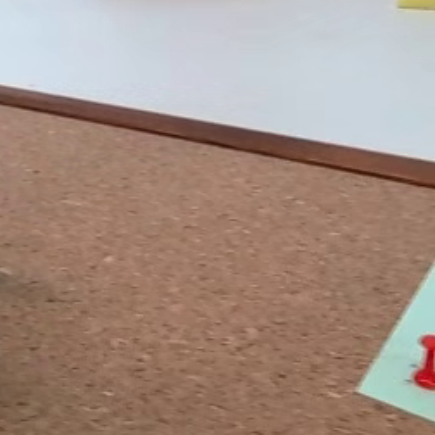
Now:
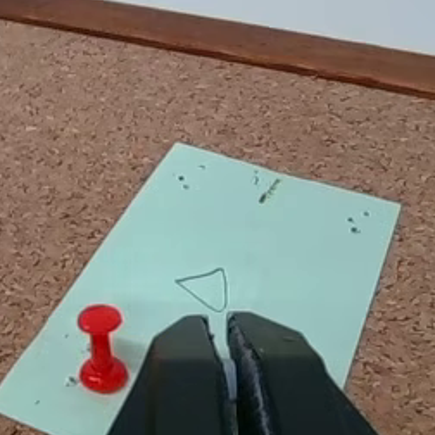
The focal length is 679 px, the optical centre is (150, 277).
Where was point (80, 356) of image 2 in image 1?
[409, 368]
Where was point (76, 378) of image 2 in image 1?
[411, 380]
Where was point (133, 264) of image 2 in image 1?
[430, 320]
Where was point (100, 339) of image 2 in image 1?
[433, 353]
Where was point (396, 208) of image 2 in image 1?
out of view
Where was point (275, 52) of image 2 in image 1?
out of view
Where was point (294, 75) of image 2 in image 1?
out of view
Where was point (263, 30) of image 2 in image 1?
out of view
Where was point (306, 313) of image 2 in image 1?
out of view
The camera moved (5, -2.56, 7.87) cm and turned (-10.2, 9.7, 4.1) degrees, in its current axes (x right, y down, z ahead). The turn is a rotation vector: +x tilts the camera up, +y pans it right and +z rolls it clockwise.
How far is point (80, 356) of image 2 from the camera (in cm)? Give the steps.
In image 1: (409, 368)
Lens distortion: small
Without the rotation = (409, 368) rotated by (10.2, -9.7, -4.1) degrees = (284, 231)
Disparity in x = 284 − 80 = 204 px
Pixels from centre = 284 − 150 = 134 px
Depth = (focal length × move right − pixels from centre × move ahead) ÷ disparity = (679 × 5 − 134 × 7.87) ÷ 204 = (3395 − 1054.58) ÷ 204 = 2340.42 ÷ 204 = 11.5 cm
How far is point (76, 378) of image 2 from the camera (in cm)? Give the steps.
In image 1: (411, 380)
Lens distortion: small
Without the rotation = (411, 380) rotated by (10.2, -9.7, -4.1) degrees = (286, 242)
Disparity in x = 286 − 76 = 210 px
Pixels from centre = 286 − 150 = 136 px
Depth = (focal length × move right − pixels from centre × move ahead) ÷ disparity = (679 × 5 − 136 × 7.87) ÷ 210 = (3395 − 1070.32) ÷ 210 = 2324.68 ÷ 210 = 11.1 cm
